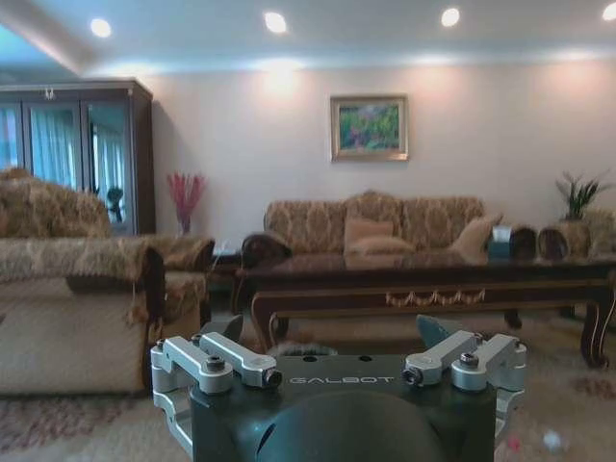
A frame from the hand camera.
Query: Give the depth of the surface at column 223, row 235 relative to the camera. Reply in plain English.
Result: Approximately 386 cm.
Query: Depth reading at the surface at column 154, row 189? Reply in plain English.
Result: Looks like 384 cm.
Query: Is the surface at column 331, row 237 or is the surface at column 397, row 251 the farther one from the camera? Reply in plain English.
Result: I'd go with the surface at column 331, row 237.
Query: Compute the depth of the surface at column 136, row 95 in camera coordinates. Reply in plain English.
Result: Approximately 349 cm.
